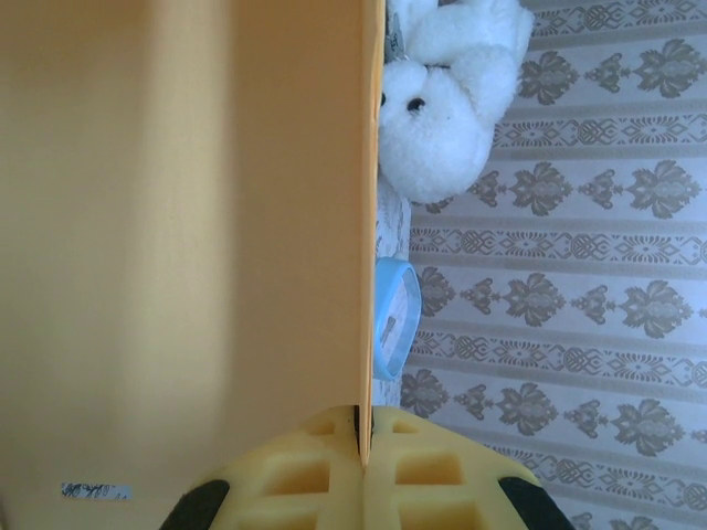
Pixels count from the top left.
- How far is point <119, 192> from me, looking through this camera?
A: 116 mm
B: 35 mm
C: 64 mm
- A
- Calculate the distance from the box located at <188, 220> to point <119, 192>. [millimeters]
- 19 mm.
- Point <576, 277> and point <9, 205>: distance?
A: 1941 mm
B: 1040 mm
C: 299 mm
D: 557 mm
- D
